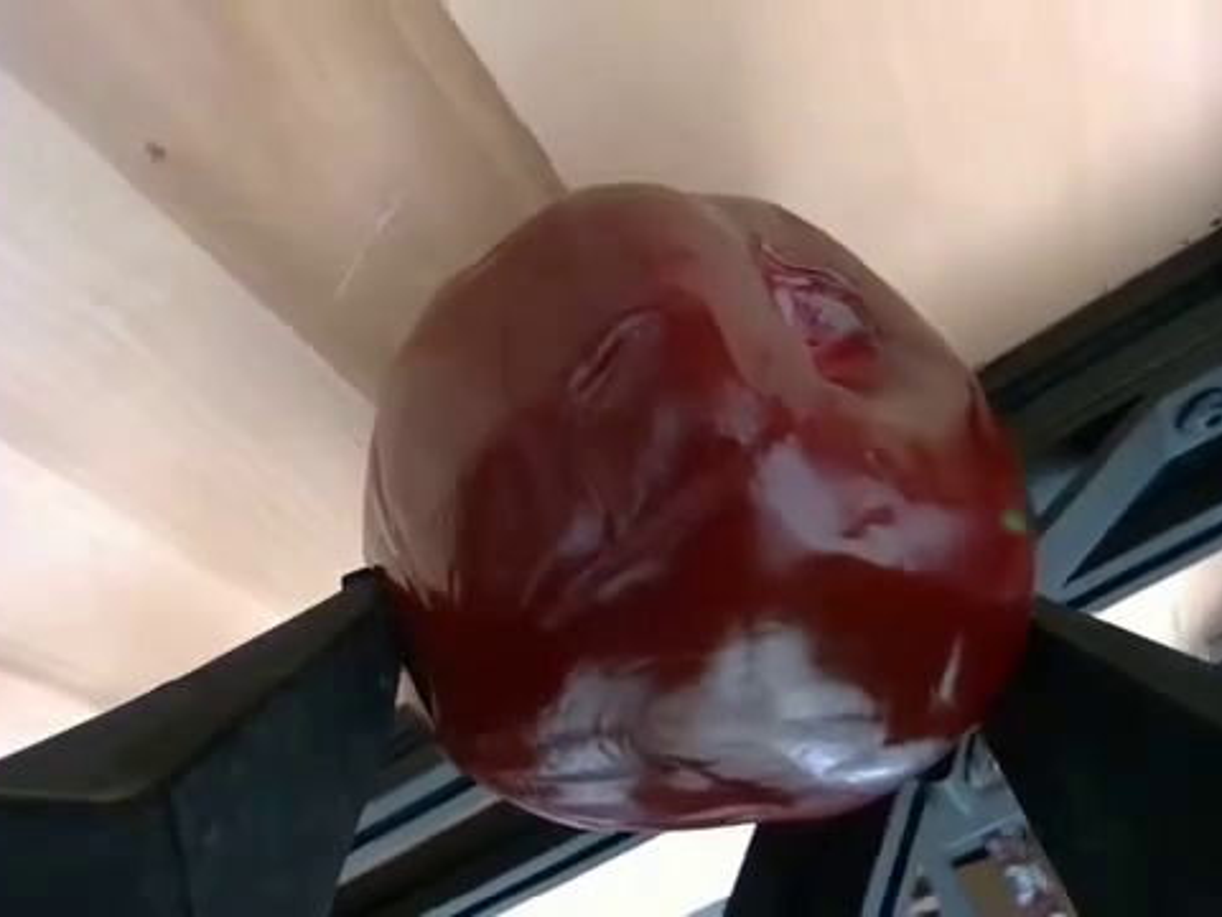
Measured side to side, is the glossy red fruit seen at (x=696, y=510) larger than 30 mm?
yes

